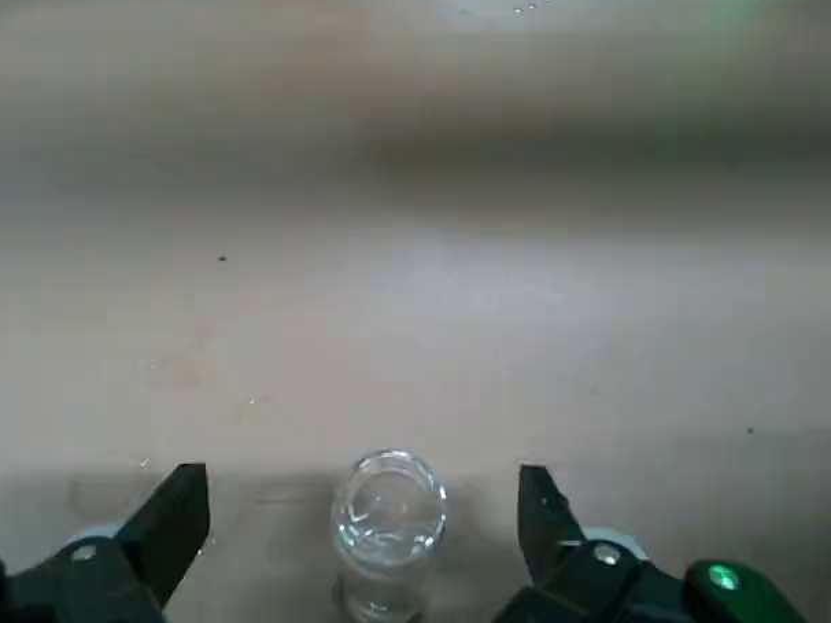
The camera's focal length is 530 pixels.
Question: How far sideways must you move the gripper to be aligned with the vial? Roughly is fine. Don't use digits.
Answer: eight millimetres to the right

